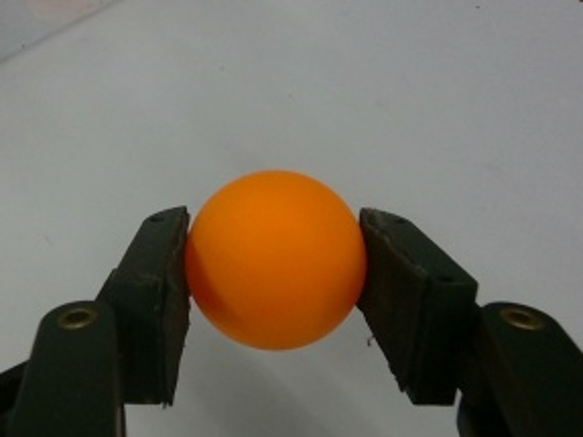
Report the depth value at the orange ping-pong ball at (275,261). About 7.8 centimetres.
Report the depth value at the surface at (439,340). About 7.5 centimetres.
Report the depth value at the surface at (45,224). About 16.8 centimetres.
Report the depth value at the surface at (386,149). About 20.5 centimetres.
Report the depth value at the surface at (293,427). About 14.9 centimetres.
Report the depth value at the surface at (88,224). About 17.0 centimetres.
